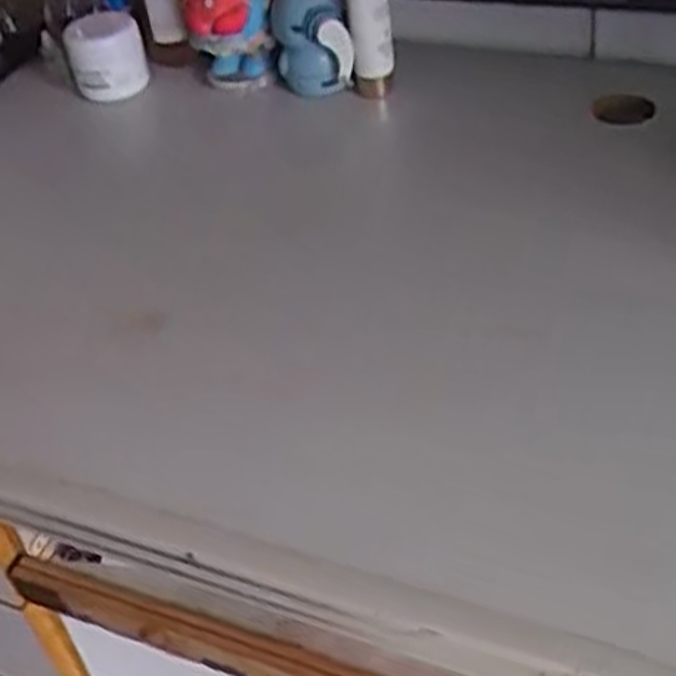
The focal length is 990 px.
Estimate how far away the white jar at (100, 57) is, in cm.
86.9
